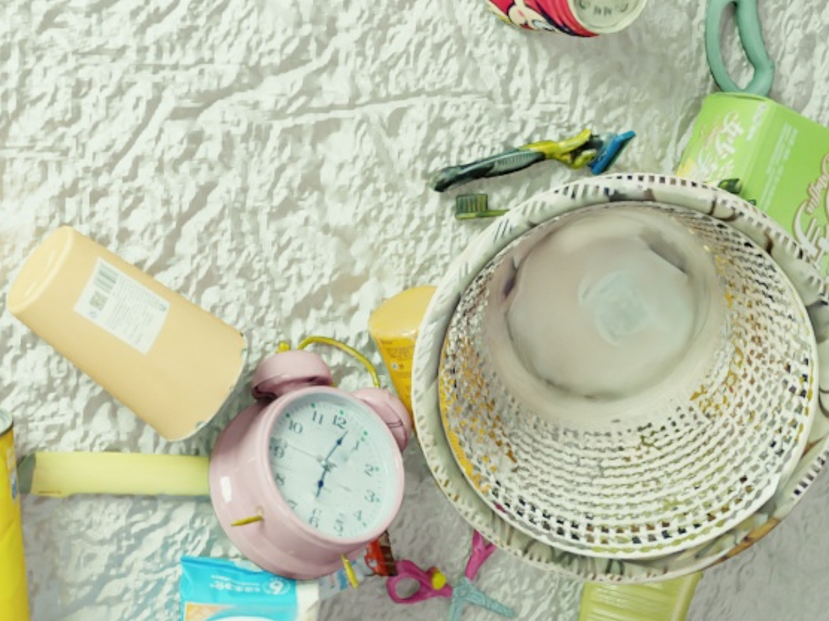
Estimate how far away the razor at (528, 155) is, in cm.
88.8
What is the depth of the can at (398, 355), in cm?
90.0
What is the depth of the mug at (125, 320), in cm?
77.7
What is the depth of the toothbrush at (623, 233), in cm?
89.8
